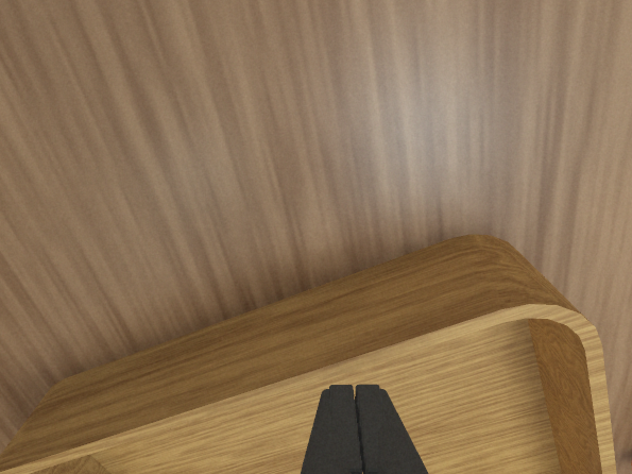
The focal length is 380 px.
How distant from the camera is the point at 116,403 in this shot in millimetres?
173

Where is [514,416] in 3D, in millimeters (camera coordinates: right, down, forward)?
(119, 107, 228)

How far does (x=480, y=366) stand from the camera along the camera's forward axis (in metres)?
0.209

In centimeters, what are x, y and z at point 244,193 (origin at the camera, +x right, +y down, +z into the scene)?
(-3.1, -1.9, 16.4)

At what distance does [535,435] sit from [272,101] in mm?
250

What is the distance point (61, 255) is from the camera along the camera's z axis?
176mm

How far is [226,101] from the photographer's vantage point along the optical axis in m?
0.146

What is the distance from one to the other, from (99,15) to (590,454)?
0.278 metres

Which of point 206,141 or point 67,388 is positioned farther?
point 67,388

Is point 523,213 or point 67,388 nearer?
point 523,213

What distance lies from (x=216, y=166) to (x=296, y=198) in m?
0.037

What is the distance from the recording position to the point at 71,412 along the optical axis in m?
0.181

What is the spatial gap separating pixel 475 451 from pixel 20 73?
0.308 m

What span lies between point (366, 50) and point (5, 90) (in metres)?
0.138

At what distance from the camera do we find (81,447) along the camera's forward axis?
15.9 centimetres

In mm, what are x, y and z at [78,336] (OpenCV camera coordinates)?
(-125, 52, 199)

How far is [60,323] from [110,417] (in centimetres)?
6.1

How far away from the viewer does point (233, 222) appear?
6.70 inches

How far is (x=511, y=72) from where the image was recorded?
144 mm

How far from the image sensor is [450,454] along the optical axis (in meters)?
0.244
